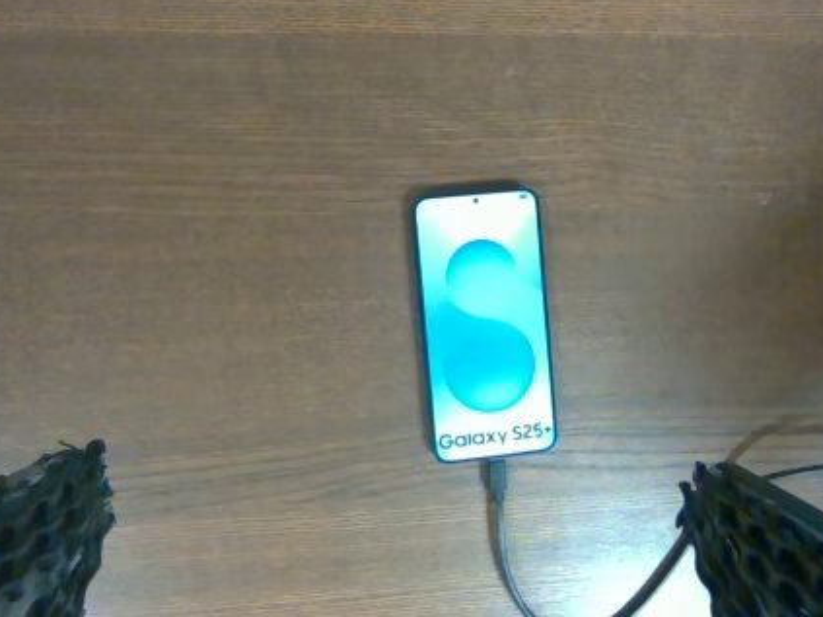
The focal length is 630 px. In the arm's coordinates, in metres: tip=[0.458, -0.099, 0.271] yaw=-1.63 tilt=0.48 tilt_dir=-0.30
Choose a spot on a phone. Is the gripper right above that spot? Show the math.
Phone: at (479, 228)
Going straight down, the gripper lands at: (348, 329)
Offset right in the image ≈ 0.076 m
Offset up in the image ≈ 0.060 m
Image right, in the arm's axes = (cos(yaw), sin(yaw)) = (cos(-1.63), sin(-1.63)) = (-0.059, -0.998)
Image up, in the arm's axes = (-sin(yaw), cos(yaw)) = (0.998, -0.059)
Move = offset right × image right + offset up × image up = 0.076 × (-0.059, -0.998) + 0.060 × (0.998, -0.059) = (0.055, -0.079) m
Goal = tip + move = (0.458, -0.099) + (0.055, -0.079) = (0.513, -0.178) m
Length of the move = √(0.055² + (-0.079)²) = 0.096 m
Lined up (within 0.02 m)? 0.096 ≥ 0.02, so no
